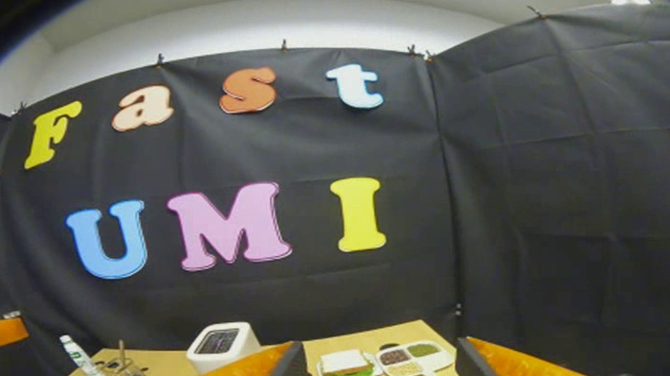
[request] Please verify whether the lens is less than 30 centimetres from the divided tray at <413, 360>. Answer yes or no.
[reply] No
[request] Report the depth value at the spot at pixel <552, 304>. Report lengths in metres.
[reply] 0.610 metres
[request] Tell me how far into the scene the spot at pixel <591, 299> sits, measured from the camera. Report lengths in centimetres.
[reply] 48.3 centimetres
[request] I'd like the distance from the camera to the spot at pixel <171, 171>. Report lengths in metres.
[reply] 0.874 metres
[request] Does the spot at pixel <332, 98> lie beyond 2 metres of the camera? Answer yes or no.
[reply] No
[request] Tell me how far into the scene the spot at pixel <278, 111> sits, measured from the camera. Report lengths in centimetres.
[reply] 96.2 centimetres
